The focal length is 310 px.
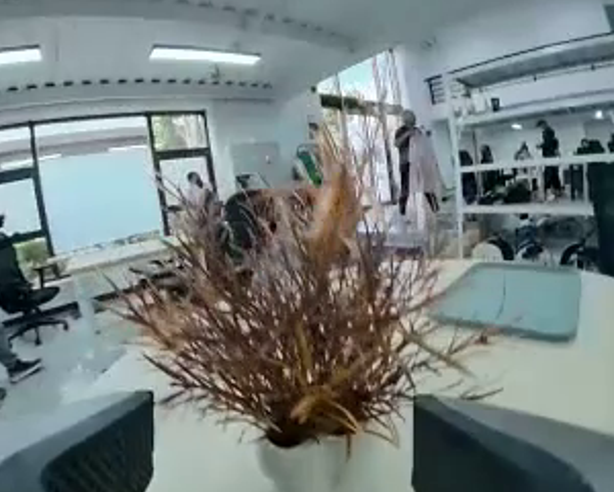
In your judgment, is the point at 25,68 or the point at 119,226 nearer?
the point at 25,68

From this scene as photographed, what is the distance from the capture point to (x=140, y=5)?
2021 mm

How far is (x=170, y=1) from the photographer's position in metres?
2.185

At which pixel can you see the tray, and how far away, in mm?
(516, 300), 506 mm

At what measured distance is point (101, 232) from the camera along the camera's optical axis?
3889 millimetres

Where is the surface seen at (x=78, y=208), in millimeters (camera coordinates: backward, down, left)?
(-3653, -549, 3207)

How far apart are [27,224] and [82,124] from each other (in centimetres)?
161.8

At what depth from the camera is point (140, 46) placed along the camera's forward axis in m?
2.786

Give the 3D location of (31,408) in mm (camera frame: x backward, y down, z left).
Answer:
(-1449, 1108, 1825)

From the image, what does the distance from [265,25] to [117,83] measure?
7.423 ft

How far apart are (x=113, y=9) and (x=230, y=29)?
46.91 inches

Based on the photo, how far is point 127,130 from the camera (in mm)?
3970

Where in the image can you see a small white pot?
(312, 470)

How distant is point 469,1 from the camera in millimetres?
2579

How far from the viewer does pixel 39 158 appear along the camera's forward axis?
3218mm

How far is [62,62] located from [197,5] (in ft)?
5.677

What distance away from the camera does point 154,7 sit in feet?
6.916
